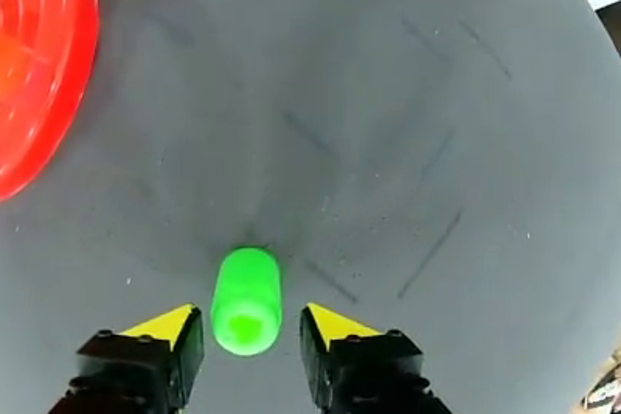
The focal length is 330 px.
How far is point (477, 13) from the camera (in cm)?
14.6
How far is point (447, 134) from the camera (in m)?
0.152
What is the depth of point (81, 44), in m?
0.132
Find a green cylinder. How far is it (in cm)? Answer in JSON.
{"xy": [246, 310], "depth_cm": 10.3}
